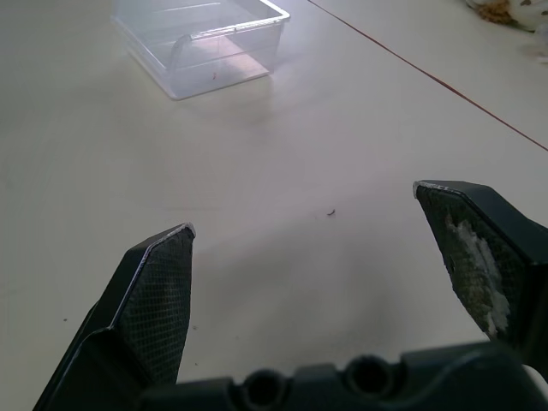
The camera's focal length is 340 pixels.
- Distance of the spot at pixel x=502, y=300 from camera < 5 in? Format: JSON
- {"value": true}
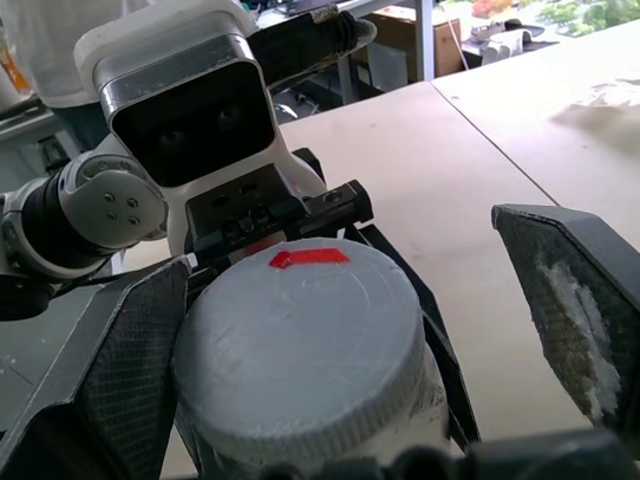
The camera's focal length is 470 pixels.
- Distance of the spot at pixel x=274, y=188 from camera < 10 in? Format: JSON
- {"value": true}
